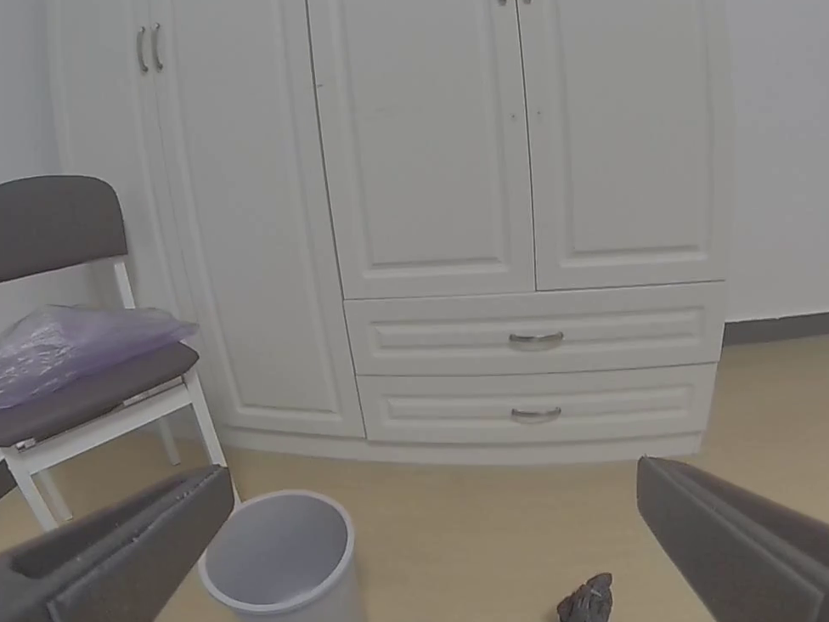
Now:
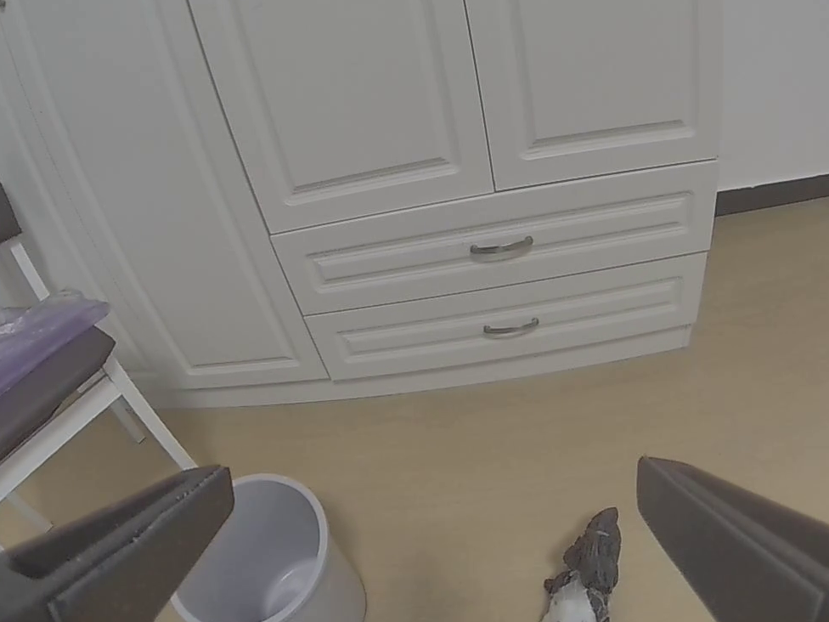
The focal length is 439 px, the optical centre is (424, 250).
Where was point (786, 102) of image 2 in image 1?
[811, 239]
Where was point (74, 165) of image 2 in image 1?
[190, 209]
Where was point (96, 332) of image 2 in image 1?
[180, 346]
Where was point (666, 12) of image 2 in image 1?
[686, 156]
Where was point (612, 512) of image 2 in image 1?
[607, 577]
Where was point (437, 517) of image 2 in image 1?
[444, 571]
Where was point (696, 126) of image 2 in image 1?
[708, 251]
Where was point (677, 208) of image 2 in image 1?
[690, 321]
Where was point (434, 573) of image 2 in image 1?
[434, 617]
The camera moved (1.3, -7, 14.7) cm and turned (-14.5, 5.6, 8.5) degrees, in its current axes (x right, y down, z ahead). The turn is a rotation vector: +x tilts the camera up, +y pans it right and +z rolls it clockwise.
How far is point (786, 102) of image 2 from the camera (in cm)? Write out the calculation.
Match in image 1: (811, 239)
Lens distortion: too large to triangulate
Depth ≈ 113.4 cm
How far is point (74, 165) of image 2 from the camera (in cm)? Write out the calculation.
Match in image 1: (190, 209)
Lens distortion: too large to triangulate
Depth ≈ 68.6 cm
